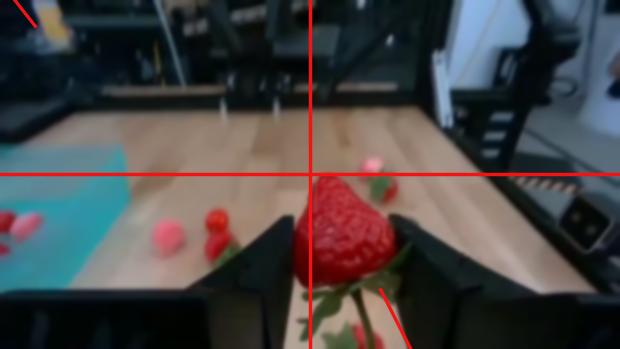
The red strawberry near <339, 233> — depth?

0.080 m.

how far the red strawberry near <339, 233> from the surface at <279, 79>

0.670 m.

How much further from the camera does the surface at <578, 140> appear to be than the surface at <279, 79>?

1.803 m.

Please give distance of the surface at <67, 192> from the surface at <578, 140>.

3.259 m.

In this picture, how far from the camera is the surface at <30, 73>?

2.914 m.

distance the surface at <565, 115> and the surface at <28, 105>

3.858 m.

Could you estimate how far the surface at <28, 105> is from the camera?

0.608 m.

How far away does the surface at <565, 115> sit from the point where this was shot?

2.997 m.

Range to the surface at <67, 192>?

0.383 m.

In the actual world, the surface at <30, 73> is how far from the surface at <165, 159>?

3.574 m.

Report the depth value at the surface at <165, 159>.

0.470 m.

